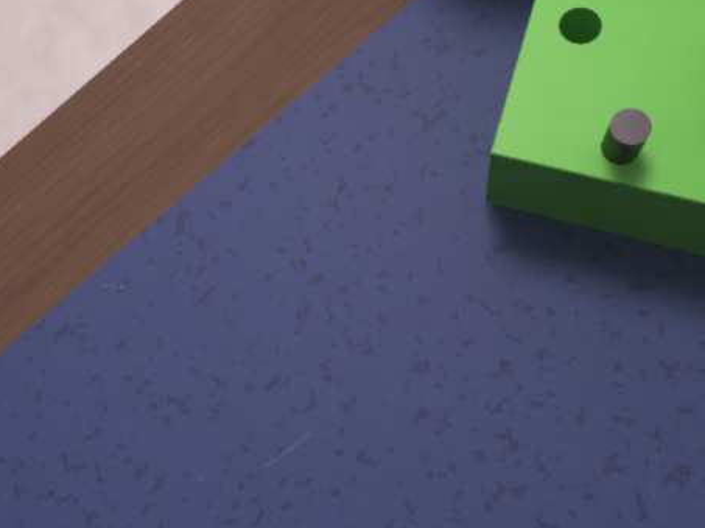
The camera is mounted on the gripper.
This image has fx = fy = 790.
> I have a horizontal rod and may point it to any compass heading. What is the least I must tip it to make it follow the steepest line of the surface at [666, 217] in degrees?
90°
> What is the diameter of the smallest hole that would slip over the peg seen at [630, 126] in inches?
0.5 inches
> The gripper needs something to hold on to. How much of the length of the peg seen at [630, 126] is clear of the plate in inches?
0.7 inches
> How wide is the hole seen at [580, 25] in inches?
0.6 inches
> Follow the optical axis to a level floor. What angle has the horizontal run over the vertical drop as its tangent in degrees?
16°
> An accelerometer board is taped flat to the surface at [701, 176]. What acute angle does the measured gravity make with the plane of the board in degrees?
90°
